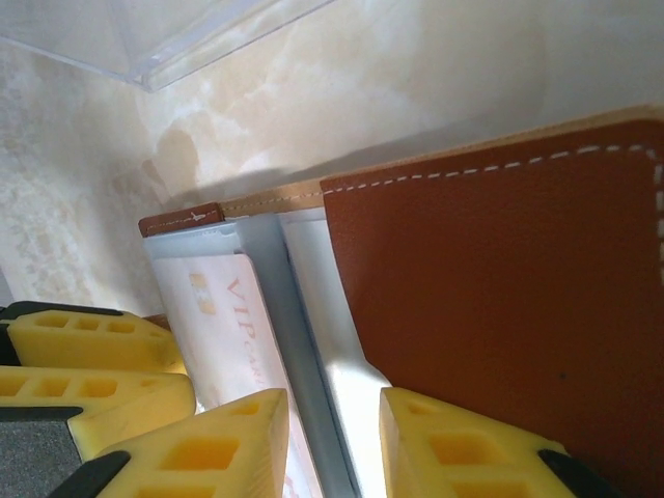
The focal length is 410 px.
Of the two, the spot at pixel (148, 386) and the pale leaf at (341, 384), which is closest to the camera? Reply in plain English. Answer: Pretty sure it's the pale leaf at (341, 384).
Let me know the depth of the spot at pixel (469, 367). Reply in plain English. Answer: Somewhere near 7.2 cm.
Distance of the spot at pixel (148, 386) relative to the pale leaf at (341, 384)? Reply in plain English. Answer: It's about 6.4 cm.
